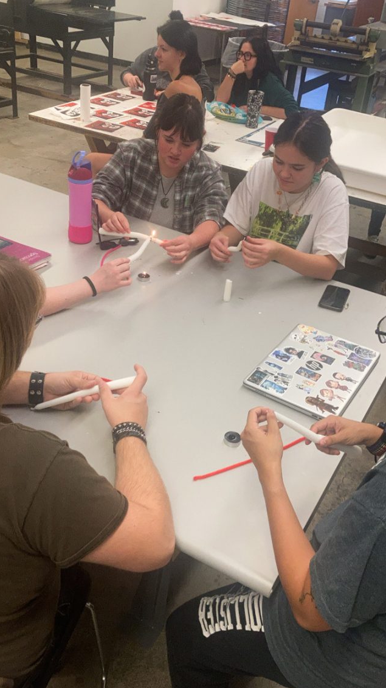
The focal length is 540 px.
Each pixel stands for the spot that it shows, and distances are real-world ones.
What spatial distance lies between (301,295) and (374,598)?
1090 mm

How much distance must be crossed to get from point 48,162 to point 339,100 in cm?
281

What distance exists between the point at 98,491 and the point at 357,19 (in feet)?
26.6

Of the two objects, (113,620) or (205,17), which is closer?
(113,620)

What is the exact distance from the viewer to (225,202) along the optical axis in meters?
2.08

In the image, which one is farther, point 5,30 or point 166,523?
point 5,30

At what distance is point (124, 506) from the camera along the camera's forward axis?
85 centimetres

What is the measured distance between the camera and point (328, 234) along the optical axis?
1.83 meters

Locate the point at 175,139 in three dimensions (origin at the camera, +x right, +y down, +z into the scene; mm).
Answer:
(-63, -725, 1923)

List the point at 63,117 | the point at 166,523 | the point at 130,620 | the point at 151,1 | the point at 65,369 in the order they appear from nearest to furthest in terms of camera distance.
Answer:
the point at 166,523
the point at 65,369
the point at 130,620
the point at 63,117
the point at 151,1

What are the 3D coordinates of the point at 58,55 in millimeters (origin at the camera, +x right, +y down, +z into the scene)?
(-1889, -4048, 7592)

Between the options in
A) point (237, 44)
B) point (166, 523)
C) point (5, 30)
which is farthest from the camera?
point (5, 30)

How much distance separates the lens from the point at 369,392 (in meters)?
1.34

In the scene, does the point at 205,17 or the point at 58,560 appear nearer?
the point at 58,560

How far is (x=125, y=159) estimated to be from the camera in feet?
6.78

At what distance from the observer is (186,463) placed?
43.2 inches

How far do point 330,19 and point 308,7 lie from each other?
64 centimetres

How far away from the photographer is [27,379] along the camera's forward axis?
1180 mm

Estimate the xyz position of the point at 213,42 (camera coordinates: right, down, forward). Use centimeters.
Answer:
(28, -415, 743)

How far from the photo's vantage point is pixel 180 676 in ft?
3.80

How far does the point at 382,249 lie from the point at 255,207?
4.70ft

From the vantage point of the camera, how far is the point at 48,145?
16.2ft

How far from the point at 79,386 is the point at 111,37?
19.9ft
